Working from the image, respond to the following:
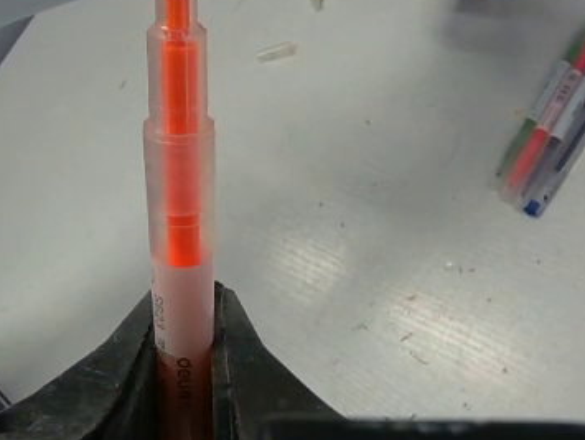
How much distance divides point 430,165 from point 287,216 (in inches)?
4.50

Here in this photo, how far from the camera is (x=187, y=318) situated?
10.2cm

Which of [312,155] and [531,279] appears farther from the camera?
[312,155]

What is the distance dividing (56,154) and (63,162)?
1.8 cm

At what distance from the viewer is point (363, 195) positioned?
0.495 m

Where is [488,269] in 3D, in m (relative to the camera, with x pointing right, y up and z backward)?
(0.126, -0.032, -0.438)

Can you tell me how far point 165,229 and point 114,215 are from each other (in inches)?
20.36

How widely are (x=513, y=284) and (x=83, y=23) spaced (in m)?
0.558

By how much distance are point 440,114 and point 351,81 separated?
8.4 cm

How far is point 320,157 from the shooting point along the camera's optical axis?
0.525 meters

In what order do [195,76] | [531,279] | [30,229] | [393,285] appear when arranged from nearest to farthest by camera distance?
[195,76], [531,279], [393,285], [30,229]

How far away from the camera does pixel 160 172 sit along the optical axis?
9.0 cm

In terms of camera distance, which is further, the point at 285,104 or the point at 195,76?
the point at 285,104

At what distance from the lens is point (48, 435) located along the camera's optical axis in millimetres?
65

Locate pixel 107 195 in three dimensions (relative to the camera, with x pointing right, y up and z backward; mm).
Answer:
(-176, 24, -603)

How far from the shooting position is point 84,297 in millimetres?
564

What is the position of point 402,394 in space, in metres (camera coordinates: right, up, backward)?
(0.070, -0.112, -0.426)

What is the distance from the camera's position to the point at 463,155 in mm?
477

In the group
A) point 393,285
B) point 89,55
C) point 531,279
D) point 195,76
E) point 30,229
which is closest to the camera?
point 195,76

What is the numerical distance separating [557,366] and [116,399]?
370mm

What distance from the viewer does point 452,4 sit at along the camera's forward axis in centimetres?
53.3

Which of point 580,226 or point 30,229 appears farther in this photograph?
point 30,229

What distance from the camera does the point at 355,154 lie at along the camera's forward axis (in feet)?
1.684
